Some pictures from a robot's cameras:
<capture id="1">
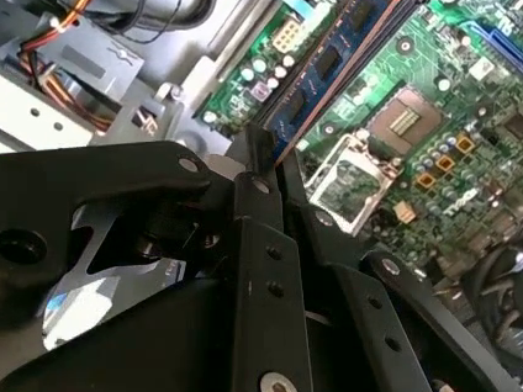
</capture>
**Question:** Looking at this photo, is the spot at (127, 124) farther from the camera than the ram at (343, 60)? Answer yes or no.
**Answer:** yes

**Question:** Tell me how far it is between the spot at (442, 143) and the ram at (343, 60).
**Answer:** 24.1 centimetres

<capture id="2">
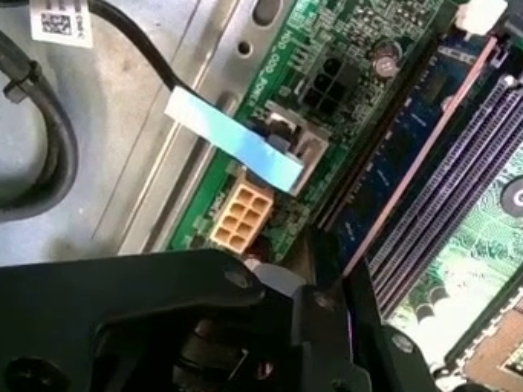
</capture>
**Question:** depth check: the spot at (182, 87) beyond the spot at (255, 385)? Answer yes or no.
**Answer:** yes

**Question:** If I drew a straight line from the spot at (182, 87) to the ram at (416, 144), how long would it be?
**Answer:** 5.6 centimetres

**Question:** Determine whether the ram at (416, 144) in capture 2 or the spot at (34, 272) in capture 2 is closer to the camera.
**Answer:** the spot at (34, 272) in capture 2

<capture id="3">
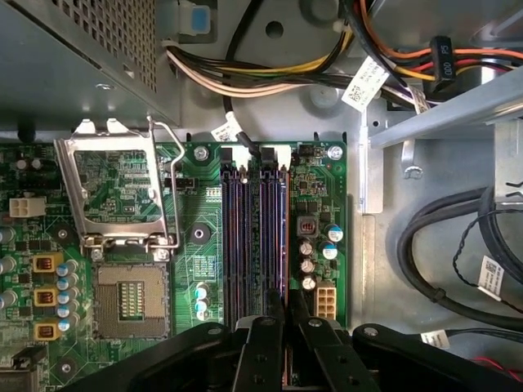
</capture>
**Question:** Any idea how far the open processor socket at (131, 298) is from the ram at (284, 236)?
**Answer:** 9.2 centimetres

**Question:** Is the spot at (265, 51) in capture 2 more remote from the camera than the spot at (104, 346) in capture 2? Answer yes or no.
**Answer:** yes

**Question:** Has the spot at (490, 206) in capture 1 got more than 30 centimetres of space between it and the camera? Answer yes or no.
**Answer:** yes

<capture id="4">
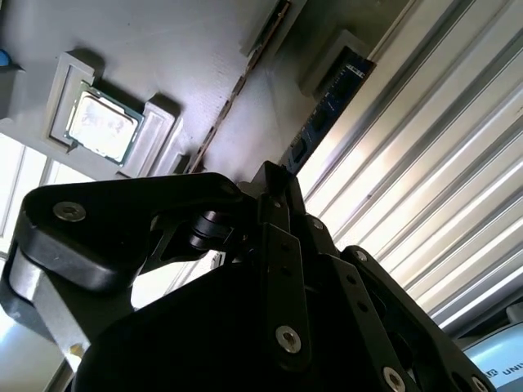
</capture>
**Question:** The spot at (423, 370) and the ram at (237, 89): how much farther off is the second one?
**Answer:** 9.9 centimetres

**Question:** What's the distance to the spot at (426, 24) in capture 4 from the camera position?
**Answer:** 16.8 centimetres

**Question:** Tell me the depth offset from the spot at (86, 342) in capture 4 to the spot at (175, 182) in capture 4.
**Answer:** 3.8 centimetres

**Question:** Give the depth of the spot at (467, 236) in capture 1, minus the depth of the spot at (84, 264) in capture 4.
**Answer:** 33.3 centimetres

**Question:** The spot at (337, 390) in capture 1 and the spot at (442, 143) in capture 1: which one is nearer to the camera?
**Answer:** the spot at (337, 390) in capture 1

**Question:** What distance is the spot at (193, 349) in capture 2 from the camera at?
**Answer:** 10.3 centimetres

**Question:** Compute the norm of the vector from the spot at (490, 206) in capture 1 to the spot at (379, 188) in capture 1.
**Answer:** 9.2 centimetres

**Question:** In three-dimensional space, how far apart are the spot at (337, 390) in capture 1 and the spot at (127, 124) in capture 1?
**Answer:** 23.4 centimetres

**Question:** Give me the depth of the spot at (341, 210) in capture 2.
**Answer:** 15.9 centimetres

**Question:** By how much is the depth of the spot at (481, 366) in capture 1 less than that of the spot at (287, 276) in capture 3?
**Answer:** 6.9 centimetres

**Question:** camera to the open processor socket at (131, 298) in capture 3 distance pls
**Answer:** 17.7 centimetres

